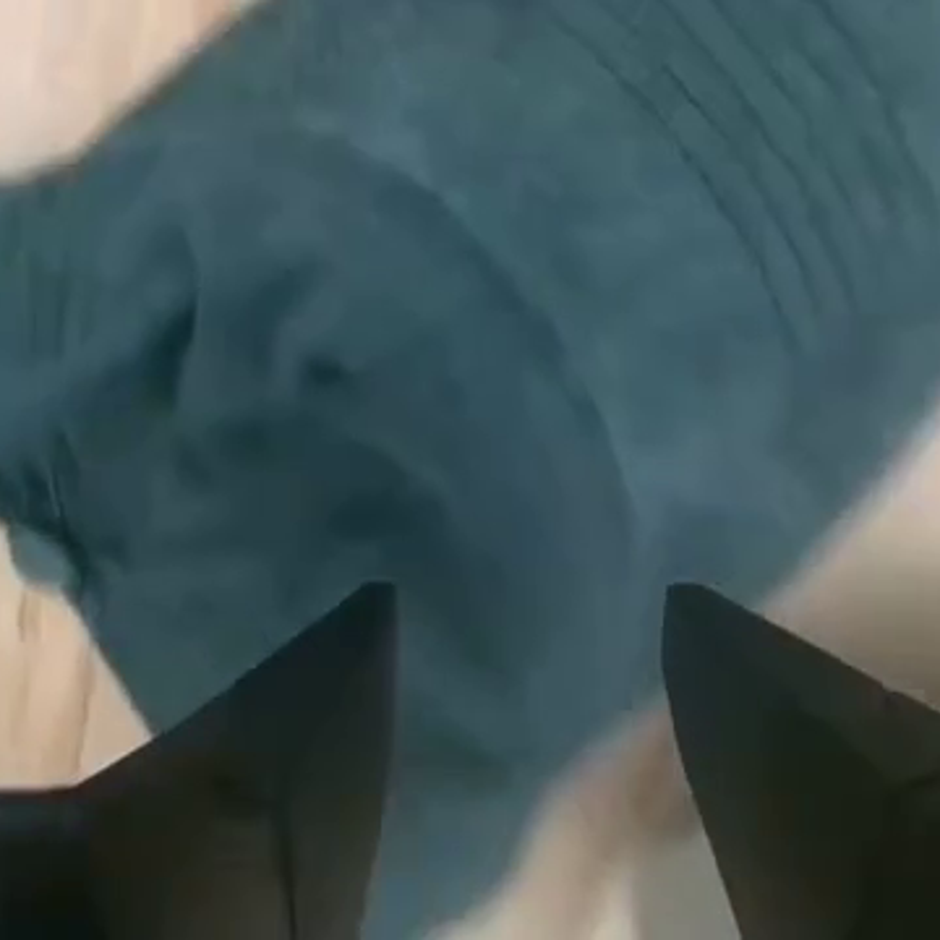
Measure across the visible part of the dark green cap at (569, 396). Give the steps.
Physical size ≈ 15.5 cm
Opposite edges: (151, 95), (799, 562)
Size in the image = sqrt((799 - 151)^2 + (562 - 95)^2) = 799 px
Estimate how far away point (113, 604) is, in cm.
18.0
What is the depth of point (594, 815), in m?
0.190
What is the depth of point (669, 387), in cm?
14.6
